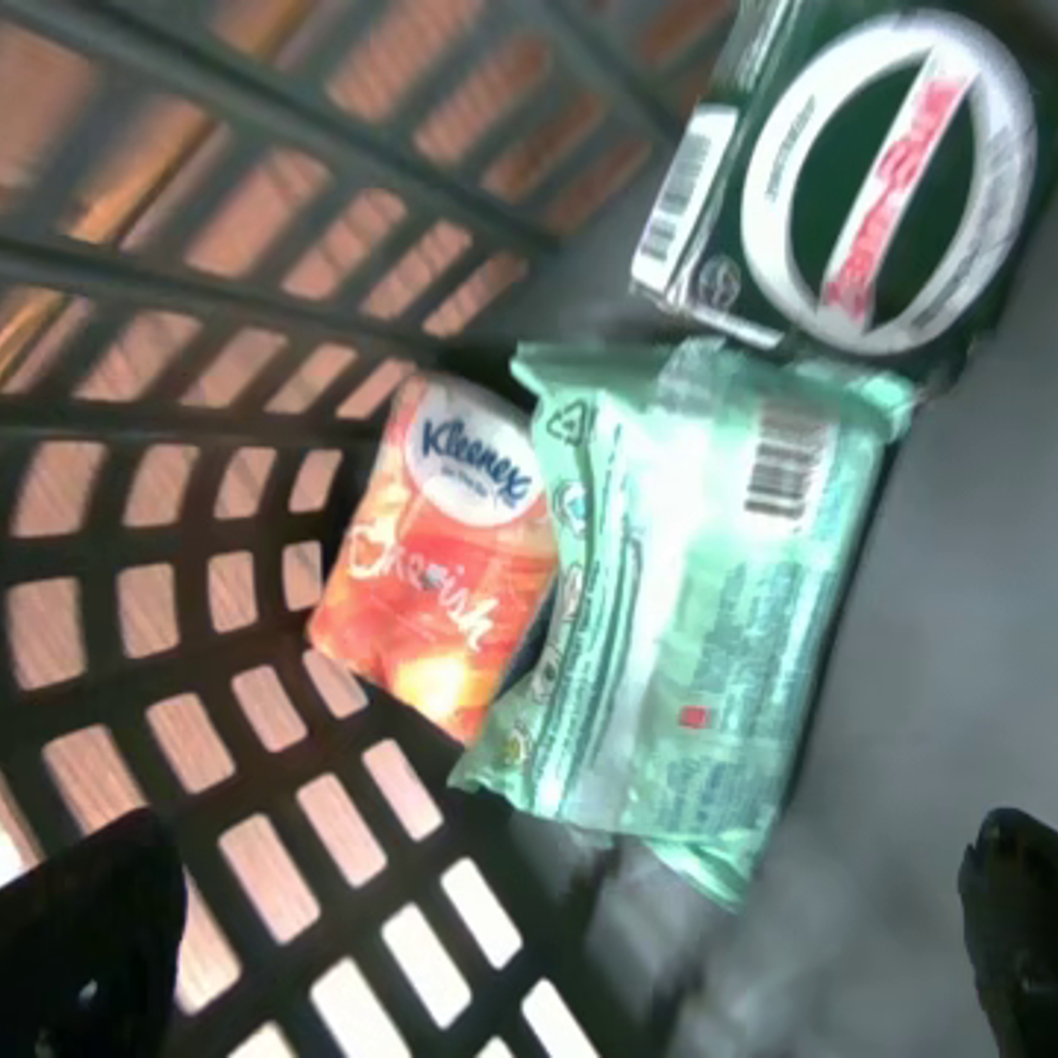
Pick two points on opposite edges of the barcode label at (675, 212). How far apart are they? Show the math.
Real size ≈ 3.2 cm
Endpoints: (644, 285), (721, 107)
Size in pixels = sqrt((721 - 644)^2 + (285 - 107)^2) = 194 px
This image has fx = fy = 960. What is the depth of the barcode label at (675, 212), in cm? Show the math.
Depth = focal length * real size / size in pixels = 960 * 3.2 / 194 = 15.8 cm
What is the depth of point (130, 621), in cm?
19.6
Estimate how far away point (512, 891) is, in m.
0.24
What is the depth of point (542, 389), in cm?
19.7
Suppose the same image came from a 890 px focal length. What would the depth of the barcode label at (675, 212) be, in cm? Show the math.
Depth = focal length * real size / size in pixels = 890 * 3.2 / 194 = 14.7 cm
